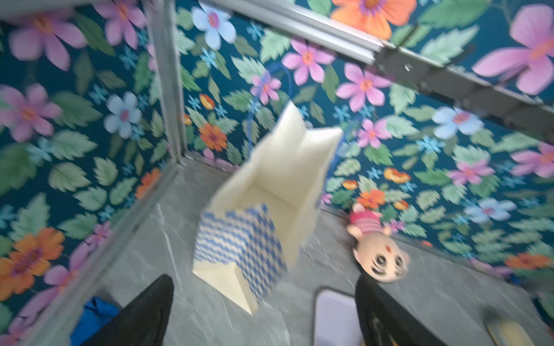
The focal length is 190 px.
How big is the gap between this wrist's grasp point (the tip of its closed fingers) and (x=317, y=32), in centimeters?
37.5

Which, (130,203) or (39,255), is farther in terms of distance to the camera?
(130,203)

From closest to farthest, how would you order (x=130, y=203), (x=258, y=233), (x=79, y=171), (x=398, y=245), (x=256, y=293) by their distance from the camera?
(x=258, y=233) → (x=256, y=293) → (x=79, y=171) → (x=130, y=203) → (x=398, y=245)

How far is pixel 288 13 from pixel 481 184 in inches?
22.28

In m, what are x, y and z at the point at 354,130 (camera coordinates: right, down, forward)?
(0.205, -0.097, 0.451)

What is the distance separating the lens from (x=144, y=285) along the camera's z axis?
0.386 meters

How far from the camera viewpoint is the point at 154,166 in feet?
1.844

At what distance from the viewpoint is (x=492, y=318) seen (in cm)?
52.7

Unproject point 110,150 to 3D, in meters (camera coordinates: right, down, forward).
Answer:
(-0.322, -0.048, 0.401)

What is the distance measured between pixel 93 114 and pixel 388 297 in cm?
46.7

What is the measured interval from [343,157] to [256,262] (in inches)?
13.76

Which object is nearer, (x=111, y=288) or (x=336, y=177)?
(x=111, y=288)

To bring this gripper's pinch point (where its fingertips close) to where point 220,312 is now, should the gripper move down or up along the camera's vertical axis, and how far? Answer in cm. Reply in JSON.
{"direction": "down", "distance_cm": 20.9}

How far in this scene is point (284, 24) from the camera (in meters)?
0.331

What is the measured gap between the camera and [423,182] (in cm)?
49.6

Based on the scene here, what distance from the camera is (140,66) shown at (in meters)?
0.403

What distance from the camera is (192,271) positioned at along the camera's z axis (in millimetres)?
418

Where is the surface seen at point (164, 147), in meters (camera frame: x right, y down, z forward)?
(-0.306, -0.078, 0.580)

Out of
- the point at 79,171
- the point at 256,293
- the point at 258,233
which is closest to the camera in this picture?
the point at 258,233

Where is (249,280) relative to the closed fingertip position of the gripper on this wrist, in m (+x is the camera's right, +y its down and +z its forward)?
(-0.028, 0.115, 0.231)

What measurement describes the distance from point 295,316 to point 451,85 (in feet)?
1.628

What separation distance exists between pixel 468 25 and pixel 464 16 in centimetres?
1.5

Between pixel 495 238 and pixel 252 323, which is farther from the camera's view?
pixel 495 238

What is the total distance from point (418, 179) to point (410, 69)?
0.967ft

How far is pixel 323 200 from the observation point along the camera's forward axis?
62.8 cm

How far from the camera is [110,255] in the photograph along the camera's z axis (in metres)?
0.433

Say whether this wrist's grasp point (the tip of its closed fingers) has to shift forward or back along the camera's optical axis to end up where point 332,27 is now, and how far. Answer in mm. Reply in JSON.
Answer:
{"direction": "forward", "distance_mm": 224}
